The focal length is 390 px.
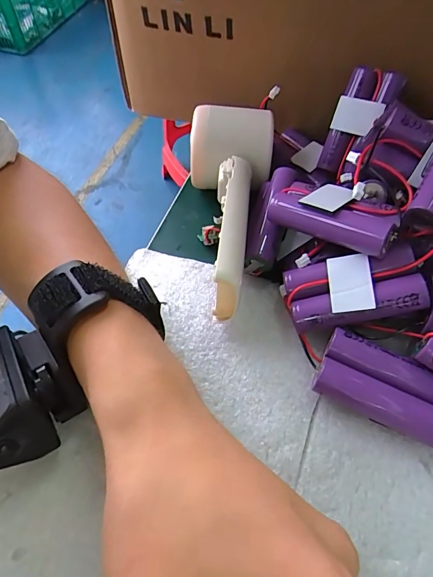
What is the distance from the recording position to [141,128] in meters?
1.429

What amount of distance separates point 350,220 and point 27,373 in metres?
0.170

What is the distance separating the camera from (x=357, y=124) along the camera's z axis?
0.254 m

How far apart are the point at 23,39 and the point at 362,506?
221.3cm

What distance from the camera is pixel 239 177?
25.3 cm

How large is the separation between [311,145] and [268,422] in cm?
21.1

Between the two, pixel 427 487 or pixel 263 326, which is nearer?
pixel 427 487

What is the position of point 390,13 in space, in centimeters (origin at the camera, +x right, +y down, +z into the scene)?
(12.3, -19.4, 27.8)

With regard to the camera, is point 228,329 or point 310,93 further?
point 310,93

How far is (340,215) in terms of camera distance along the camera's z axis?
0.199 metres

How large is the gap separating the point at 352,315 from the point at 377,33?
0.766ft

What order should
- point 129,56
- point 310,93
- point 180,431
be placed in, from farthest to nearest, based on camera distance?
point 310,93 > point 129,56 > point 180,431

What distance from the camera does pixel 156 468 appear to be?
12.5 centimetres

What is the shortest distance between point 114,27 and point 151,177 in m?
1.123

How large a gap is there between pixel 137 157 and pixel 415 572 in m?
1.449

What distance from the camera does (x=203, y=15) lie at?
0.261 metres

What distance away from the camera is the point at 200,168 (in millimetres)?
275

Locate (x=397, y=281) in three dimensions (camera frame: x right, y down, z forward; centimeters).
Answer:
(9.0, -0.4, 19.6)

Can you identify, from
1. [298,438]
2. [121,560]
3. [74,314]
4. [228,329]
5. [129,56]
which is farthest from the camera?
[129,56]

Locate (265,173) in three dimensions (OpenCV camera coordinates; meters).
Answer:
(0.033, -0.076, 0.259)

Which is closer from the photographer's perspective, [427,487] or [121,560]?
[121,560]

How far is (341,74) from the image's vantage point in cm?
33.2

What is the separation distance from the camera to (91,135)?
5.394ft
